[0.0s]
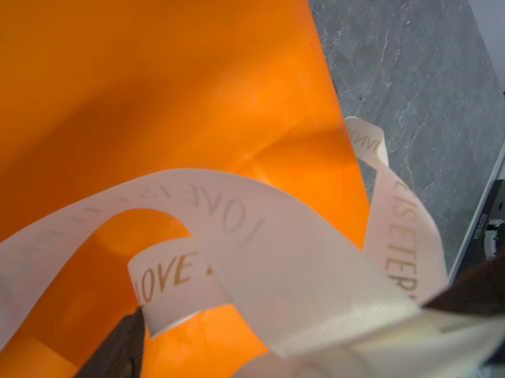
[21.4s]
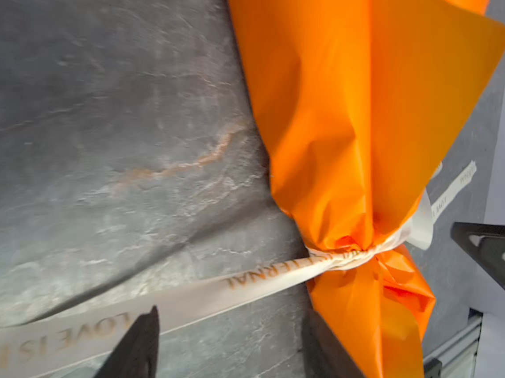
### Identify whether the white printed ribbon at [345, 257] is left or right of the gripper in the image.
right

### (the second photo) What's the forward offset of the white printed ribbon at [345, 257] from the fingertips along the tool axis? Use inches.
3.7

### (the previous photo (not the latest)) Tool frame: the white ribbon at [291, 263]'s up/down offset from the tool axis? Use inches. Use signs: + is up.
1.5

